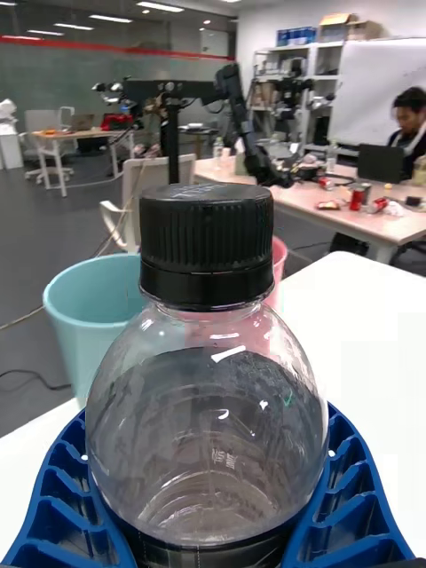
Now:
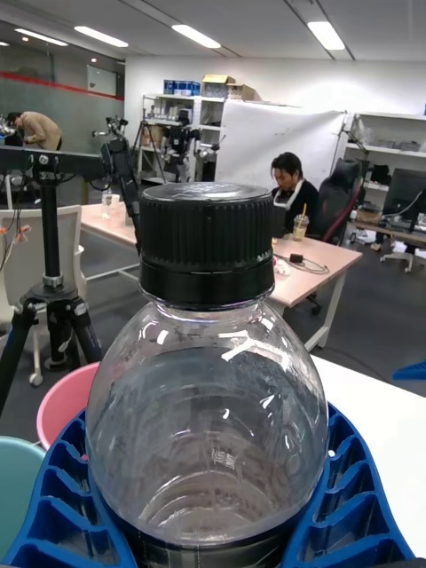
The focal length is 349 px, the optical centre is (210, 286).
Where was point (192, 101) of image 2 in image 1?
[307, 50]
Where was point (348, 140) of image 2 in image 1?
out of view
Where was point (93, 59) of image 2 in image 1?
[207, 21]
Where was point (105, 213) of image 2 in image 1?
[216, 166]
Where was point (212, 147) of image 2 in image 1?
[327, 97]
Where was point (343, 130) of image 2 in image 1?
out of view
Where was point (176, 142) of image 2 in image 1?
[287, 95]
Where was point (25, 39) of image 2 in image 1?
[145, 12]
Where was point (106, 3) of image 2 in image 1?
out of view
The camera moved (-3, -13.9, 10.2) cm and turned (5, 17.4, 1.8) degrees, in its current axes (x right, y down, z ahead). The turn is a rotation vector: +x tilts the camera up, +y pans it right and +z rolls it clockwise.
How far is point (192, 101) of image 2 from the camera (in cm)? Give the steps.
In image 1: (307, 50)
Lens distortion: small
Without the rotation = (307, 50) rotated by (-5, -17.4, -1.8) degrees = (190, 98)
Shift in y = 98 - 101 = -3 px, too small to triangulate
Estimated depth ≈ 697.2 cm
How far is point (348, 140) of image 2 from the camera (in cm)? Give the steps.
In image 1: out of view, so can't triangulate
Estimated depth ≈ 576.5 cm
